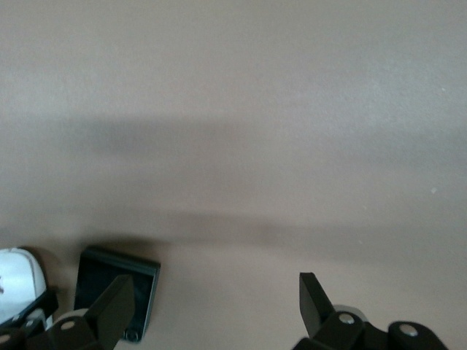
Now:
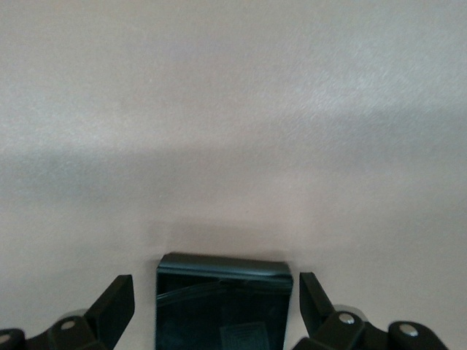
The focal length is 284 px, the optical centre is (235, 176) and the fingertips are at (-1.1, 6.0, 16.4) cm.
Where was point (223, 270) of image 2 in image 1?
[118, 260]
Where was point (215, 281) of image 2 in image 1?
[113, 266]
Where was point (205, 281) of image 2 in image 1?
[107, 265]
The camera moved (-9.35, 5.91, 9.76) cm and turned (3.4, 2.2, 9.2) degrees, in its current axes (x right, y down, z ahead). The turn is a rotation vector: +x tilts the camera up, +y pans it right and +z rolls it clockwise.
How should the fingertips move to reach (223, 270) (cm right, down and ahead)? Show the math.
Same point in image 1: (118, 260)
Lens distortion: small
Without the rotation = (118, 260) rotated by (-3.4, -2.2, -9.2) degrees = (119, 300)
Shift in x = 119 - 223 = -104 px
Pixels from centre = 119 - 235 = -116 px
Depth = (focal length * move right - pixels from centre * move ahead) / shift = (284 * (-9.35) - (-116) * 9.76) / (-104) = (-2655.4 - (-1132.16)) / (-104) = -1523.24 / (-104) = 14.6 cm
Right of the camera = (x - centre x) * depth / focal length = (223 - 235) * 14.6 / 284 = -0.6 cm
Down from the camera = (y - centre y) * depth / focal length = (270 - 176) * 14.6 / 284 = 4.8 cm
Offset = (right, down, depth) - fingertips = (-0.6, 4.8, 14.6) - (-1.1, 6.0, 16.4) = (0.5, -1.2, -1.8) cm
Is that point where the fingertips would close? maybe
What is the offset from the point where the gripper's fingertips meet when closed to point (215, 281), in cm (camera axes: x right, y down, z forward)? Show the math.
Same point in image 1: (113, 266)
Lens distortion: small
Without the rotation = (113, 266) rotated by (-3.4, -2.2, -9.2) degrees = (115, 307)
Shift in x = 115 - 215 = -100 px
Pixels from centre = 115 - 235 = -120 px
Depth = (focal length * move right - pixels from centre * move ahead) / shift = (284 * (-9.35) - (-120) * 9.76) / (-100) = (-2655.4 - (-1171.2)) / (-100) = -1484.2 / (-100) = 14.8 cm
Right of the camera = (x - centre x) * depth / focal length = (215 - 235) * 14.8 / 284 = -1.0 cm
Down from the camera = (y - centre y) * depth / focal length = (281 - 176) * 14.8 / 284 = 5.5 cm
Offset = (right, down, depth) - fingertips = (-1.0, 5.5, 14.8) - (-1.1, 6.0, 16.4) = (0.1, -0.5, -1.6) cm
Is that point where the fingertips would close? yes
